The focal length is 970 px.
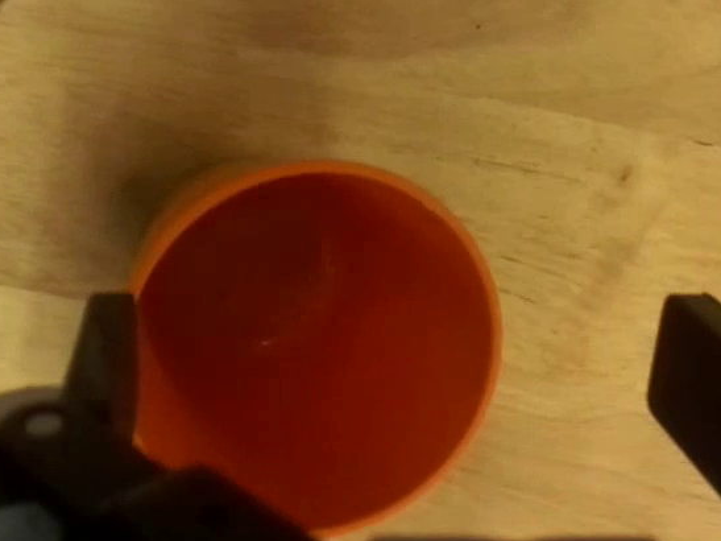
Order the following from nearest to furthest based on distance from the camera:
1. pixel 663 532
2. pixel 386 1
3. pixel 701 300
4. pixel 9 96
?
pixel 701 300, pixel 9 96, pixel 386 1, pixel 663 532

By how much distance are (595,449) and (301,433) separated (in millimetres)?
126

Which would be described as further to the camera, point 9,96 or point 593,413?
point 593,413

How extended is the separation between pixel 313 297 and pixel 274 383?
30mm

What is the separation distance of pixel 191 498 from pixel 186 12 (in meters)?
0.185

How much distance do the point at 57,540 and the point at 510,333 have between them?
8.16 inches

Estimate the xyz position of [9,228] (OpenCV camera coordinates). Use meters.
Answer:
(-0.095, -0.011, 0.253)

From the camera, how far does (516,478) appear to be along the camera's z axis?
0.313 m

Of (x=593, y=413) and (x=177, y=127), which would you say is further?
(x=593, y=413)

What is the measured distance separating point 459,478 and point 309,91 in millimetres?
128

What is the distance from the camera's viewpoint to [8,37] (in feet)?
0.791

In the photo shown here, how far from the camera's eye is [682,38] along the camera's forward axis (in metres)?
0.292

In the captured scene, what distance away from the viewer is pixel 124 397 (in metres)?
0.130

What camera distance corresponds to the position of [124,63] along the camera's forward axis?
25.1 centimetres

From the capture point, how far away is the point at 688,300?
16.0 cm

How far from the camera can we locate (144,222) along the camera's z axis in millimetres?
262

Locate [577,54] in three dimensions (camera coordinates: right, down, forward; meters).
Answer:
(0.061, -0.062, 0.285)

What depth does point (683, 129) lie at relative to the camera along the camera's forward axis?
0.299m

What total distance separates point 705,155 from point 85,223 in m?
0.183

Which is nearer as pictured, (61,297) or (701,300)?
(701,300)

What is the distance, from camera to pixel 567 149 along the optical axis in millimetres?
291

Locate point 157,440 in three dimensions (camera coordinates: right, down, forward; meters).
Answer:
(-0.042, 0.035, 0.198)

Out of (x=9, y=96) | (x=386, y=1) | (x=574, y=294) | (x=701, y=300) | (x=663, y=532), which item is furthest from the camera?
(x=663, y=532)
